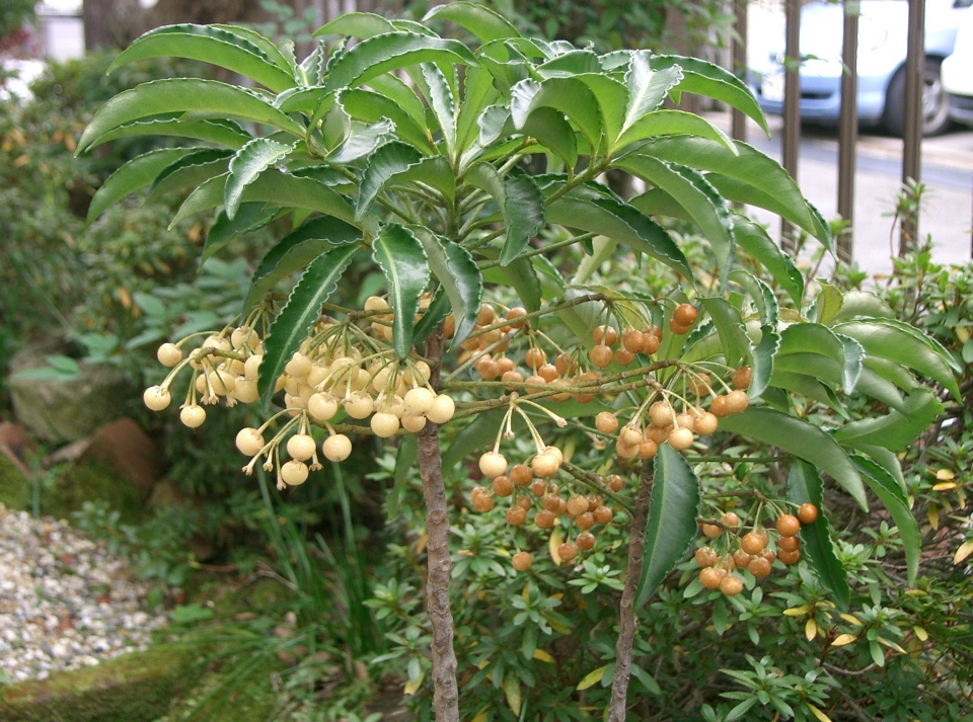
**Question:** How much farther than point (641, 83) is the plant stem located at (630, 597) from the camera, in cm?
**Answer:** 12.0 centimetres.

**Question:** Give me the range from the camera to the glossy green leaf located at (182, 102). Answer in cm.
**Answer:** 65.8 centimetres.

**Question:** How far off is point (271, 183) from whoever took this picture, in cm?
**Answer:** 65.6 centimetres.

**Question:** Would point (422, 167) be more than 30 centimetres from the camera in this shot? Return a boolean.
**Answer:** True

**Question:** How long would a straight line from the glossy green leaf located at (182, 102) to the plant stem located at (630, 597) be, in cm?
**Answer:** 36.2 centimetres.

